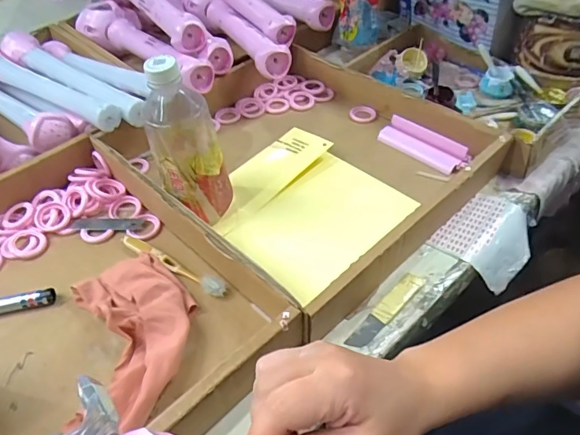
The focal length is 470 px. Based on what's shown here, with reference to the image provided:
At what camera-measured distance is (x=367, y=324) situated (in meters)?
0.441

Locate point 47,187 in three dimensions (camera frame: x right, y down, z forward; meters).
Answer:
(-0.287, -0.036, 0.556)

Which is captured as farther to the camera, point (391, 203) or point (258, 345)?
point (391, 203)

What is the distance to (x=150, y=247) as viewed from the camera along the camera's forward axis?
1.636 feet

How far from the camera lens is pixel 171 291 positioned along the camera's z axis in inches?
17.73

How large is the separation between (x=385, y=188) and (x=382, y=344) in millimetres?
208

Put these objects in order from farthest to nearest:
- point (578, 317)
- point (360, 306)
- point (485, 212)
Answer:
1. point (485, 212)
2. point (360, 306)
3. point (578, 317)

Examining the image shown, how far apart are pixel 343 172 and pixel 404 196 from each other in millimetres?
81

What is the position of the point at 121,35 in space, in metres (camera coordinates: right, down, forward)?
(-0.268, -0.291, 0.746)

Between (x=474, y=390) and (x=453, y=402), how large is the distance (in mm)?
17

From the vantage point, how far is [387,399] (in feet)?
0.861

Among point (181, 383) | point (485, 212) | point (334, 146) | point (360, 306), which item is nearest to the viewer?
point (181, 383)

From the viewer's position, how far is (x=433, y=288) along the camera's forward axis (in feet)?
1.537

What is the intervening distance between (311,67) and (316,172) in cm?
22.6

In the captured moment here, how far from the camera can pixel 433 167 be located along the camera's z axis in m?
0.586

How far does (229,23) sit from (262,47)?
0.469 feet

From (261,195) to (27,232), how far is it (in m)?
0.265

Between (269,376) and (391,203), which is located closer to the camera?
(269,376)

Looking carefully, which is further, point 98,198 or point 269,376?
point 98,198

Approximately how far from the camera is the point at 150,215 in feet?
1.769

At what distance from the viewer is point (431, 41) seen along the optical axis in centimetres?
76.2

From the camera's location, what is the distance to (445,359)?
1.028ft

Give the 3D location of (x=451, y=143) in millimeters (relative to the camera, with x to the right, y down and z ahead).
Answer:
(202, -92, 586)
